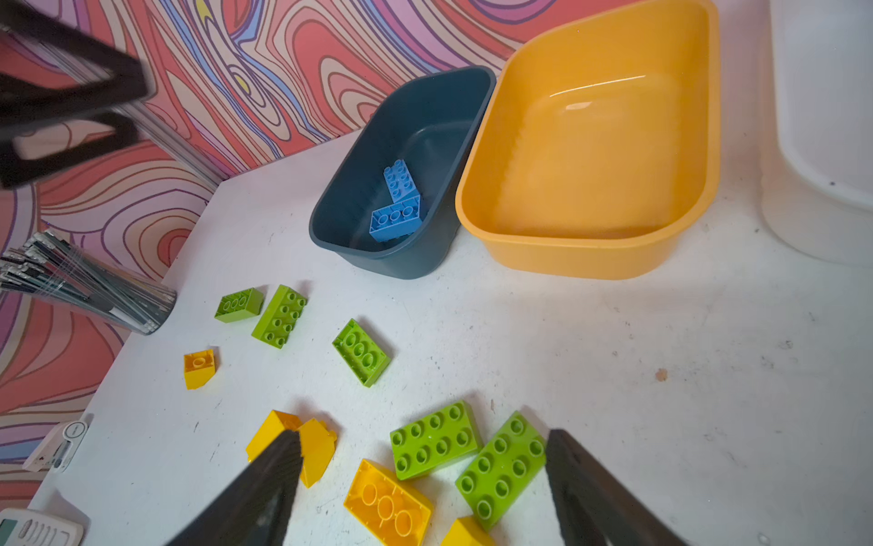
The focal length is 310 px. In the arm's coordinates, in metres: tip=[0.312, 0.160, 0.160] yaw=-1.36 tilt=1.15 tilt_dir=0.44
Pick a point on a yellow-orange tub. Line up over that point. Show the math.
Yellow-orange tub: pixel (589, 177)
Spot straight below the gripper: (512, 477)
Gap right in the image ≈ 0.112 m
Gap up in the image ≈ 0.215 m
Image right, in the arm's axes = (cos(yaw), sin(yaw)) = (cos(-1.36), sin(-1.36)) = (0.209, -0.978)
Image up, in the arm's axes = (-sin(yaw), cos(yaw)) = (0.978, 0.209)
Move = gap right * image right + gap up * image up = 0.112 * (0.209, -0.978) + 0.215 * (0.978, 0.209) = (0.234, -0.065) m
Goal = tip + move = (0.312, 0.160) + (0.234, -0.065) = (0.546, 0.095) m
Distance to move = sqrt(0.234^2 + (-0.065)^2) = 0.243 m
Lined up already (within 0.02 m)? 0.243 >= 0.02, so no
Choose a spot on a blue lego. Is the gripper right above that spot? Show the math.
Blue lego: pixel (395, 220)
Spot straight below the gripper: (512, 477)
Gap right in the image ≈ -0.083 m
Gap up in the image ≈ 0.230 m
Image right, in the arm's axes = (cos(yaw), sin(yaw)) = (cos(-1.36), sin(-1.36)) = (0.209, -0.978)
Image up, in the arm's axes = (-sin(yaw), cos(yaw)) = (0.978, 0.209)
Move = gap right * image right + gap up * image up = -0.083 * (0.209, -0.978) + 0.230 * (0.978, 0.209) = (0.208, 0.129) m
Goal = tip + move = (0.312, 0.160) + (0.208, 0.129) = (0.520, 0.289) m
Distance to move = sqrt(0.208^2 + 0.129^2) = 0.245 m
Lined up (within 0.02 m)? 0.245 >= 0.02, so no
